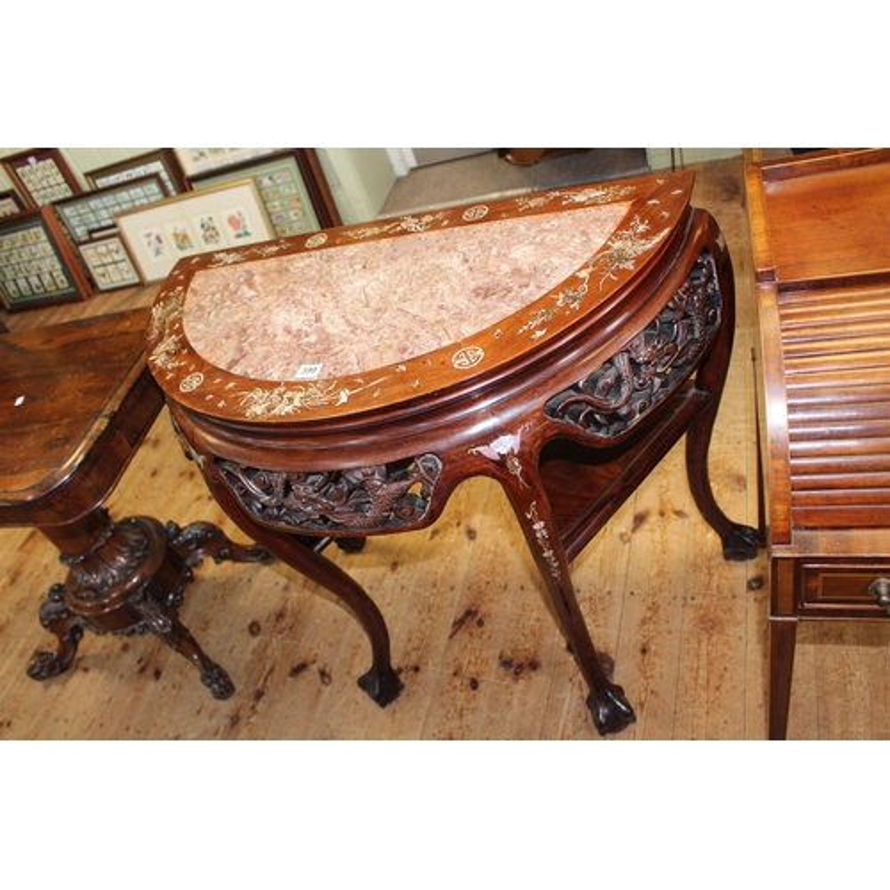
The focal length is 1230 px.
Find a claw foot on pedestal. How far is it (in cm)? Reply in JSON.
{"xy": [63, 632], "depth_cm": 268.4}
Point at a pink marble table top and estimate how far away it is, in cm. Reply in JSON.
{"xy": [383, 296], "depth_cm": 209.0}
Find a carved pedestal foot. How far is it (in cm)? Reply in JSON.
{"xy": [210, 545], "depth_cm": 272.8}
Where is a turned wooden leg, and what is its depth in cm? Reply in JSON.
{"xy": [566, 602], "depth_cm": 204.3}
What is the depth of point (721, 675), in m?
2.26
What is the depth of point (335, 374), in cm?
194.5
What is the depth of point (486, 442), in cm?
185.4
